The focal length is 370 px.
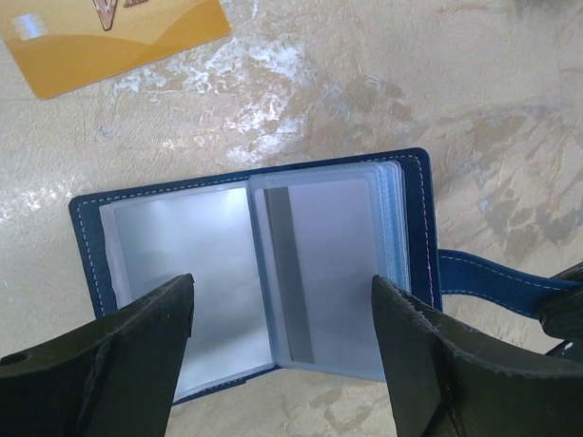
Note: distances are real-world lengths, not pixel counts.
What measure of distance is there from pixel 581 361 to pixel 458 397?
27.2 centimetres

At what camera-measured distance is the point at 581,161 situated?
242 mm

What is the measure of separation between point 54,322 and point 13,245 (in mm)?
36

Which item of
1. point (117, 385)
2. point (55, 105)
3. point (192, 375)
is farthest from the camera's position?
point (192, 375)

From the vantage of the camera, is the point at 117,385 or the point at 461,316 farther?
the point at 461,316

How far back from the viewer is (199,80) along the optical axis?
0.547 feet

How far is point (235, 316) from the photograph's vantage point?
17.6 centimetres

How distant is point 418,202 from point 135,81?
0.13 m

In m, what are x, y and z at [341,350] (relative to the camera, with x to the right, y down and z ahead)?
(0.022, 0.058, 0.163)

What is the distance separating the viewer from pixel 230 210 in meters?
0.17

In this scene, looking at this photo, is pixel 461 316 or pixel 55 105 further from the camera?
pixel 461 316

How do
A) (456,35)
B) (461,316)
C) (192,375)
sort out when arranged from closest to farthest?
1. (192,375)
2. (456,35)
3. (461,316)

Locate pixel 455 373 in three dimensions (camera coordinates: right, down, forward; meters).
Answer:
(0.032, 0.030, 0.070)

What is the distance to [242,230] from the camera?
0.573ft

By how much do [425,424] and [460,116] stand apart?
176 millimetres

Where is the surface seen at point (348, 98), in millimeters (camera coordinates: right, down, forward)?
(29, -61, 188)

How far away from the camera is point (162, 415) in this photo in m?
0.11

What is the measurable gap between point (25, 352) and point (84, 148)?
0.10 meters

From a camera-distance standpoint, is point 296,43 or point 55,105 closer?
point 55,105

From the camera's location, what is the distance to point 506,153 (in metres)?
0.22

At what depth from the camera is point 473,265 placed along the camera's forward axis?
135 millimetres

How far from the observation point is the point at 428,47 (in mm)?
199

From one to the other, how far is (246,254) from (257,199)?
26 millimetres
